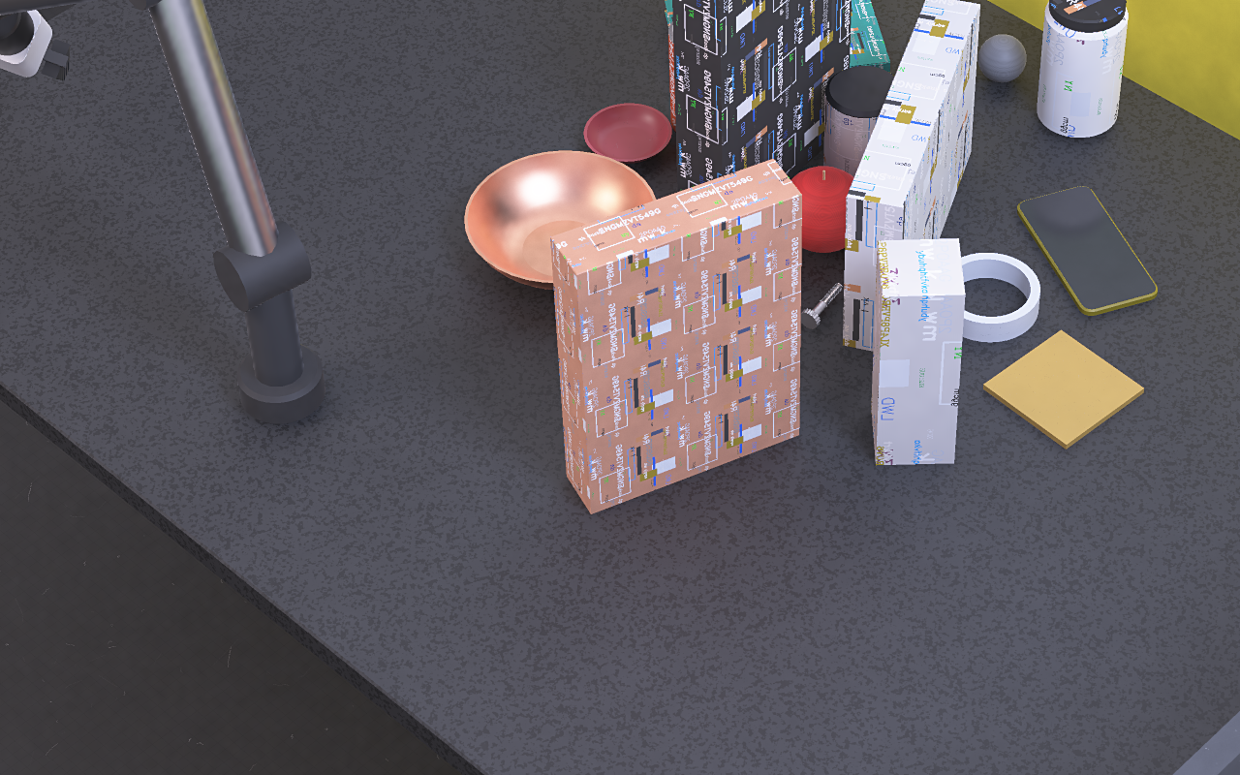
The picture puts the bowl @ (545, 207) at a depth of 9.6 ft.
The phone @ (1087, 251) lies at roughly 9.4 ft from the camera.
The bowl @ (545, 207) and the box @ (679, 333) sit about 1.3 ft from each other.
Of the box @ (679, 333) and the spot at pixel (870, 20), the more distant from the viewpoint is the spot at pixel (870, 20).
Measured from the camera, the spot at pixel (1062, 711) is 8.2 ft away.
